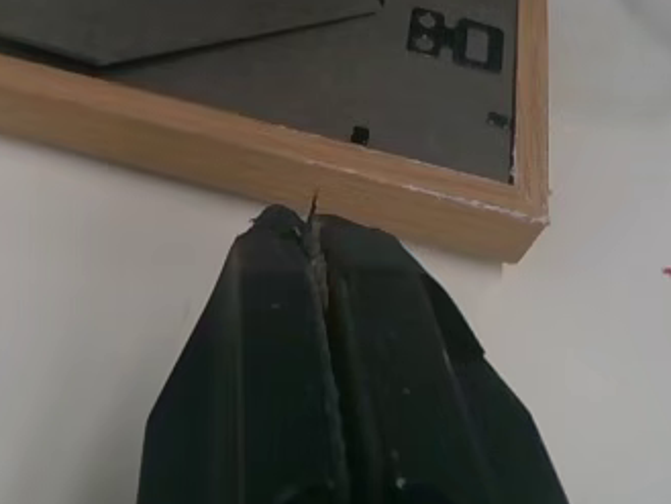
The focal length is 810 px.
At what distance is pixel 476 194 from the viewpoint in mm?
198

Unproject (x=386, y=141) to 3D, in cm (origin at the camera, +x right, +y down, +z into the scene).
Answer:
(1.2, -2.7, 20.1)

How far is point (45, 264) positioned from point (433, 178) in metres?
0.096

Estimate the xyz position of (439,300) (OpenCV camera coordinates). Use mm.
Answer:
(10, 5, 79)

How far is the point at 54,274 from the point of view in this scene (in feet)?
0.624

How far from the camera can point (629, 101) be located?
26.0 cm

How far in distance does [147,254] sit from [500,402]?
141 millimetres

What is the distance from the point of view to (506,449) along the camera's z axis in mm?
67

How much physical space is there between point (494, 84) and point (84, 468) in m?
0.141

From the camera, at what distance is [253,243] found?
0.085 m

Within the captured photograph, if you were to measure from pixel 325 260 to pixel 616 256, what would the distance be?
0.164 metres

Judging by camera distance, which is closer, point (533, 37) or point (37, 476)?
point (37, 476)

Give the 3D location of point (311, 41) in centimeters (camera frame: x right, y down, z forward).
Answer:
(-0.7, -5.6, 21.3)

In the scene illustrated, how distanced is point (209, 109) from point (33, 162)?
0.167ft

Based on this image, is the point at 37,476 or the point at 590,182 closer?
the point at 37,476

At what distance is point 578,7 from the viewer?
27.8cm

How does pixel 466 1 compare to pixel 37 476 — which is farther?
pixel 466 1

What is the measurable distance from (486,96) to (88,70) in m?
0.104

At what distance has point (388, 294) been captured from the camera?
0.252 feet

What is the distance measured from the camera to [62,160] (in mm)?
207

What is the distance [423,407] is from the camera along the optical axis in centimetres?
6.5
